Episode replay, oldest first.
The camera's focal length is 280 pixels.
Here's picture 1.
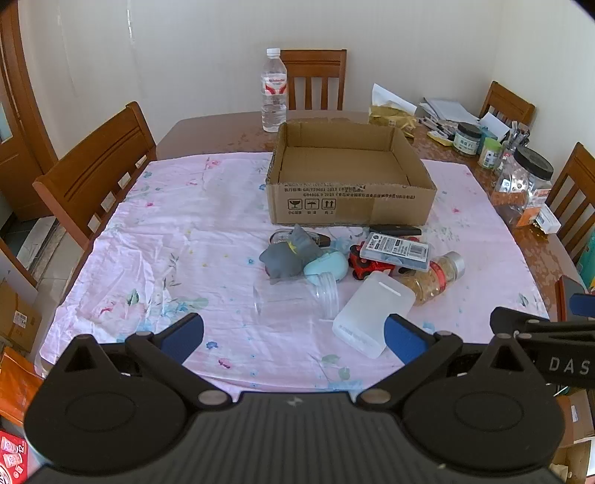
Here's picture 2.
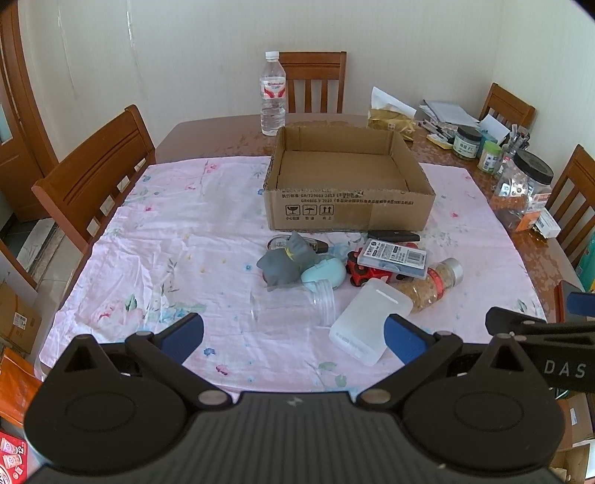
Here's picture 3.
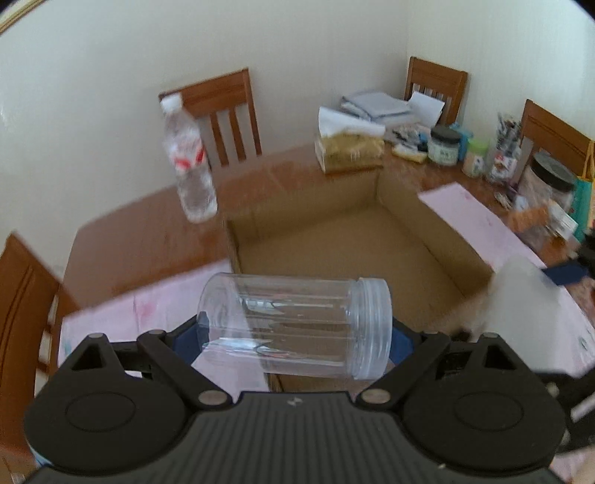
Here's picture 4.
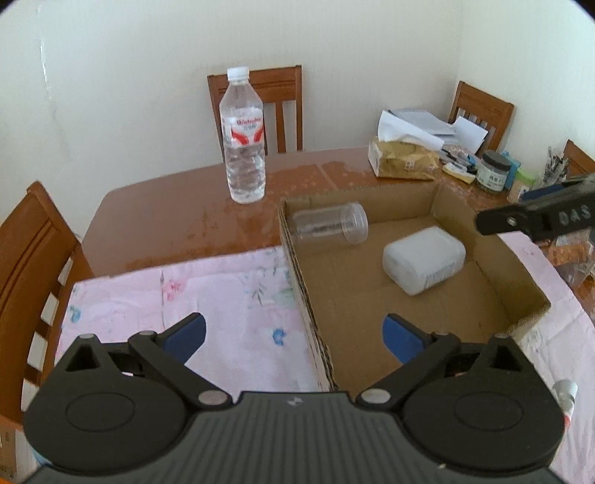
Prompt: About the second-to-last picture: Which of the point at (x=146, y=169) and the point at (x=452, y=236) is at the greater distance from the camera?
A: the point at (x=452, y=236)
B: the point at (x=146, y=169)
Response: B

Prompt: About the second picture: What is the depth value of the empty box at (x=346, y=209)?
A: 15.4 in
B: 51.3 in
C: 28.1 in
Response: A

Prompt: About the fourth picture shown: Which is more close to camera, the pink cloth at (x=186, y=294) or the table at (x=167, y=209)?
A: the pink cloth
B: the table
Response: A

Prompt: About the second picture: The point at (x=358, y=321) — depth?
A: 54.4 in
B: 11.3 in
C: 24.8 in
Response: B

